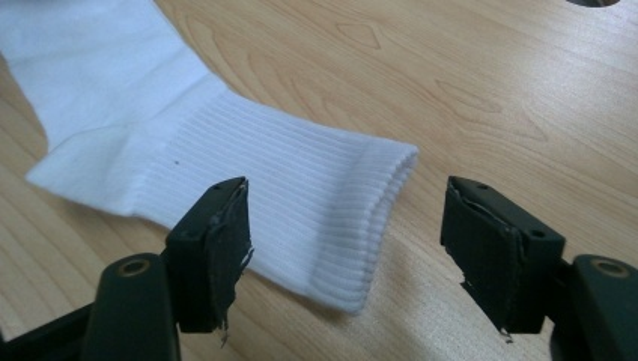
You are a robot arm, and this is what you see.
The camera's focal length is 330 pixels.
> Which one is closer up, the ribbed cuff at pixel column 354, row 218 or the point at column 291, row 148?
The ribbed cuff at pixel column 354, row 218
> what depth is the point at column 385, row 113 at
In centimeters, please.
~16.9 cm
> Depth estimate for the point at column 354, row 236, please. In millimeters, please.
~117 mm
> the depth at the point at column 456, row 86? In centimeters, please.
~17.7 cm
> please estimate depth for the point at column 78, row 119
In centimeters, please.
~15.7 cm
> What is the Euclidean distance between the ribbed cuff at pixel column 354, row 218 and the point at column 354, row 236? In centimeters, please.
~0.7 cm
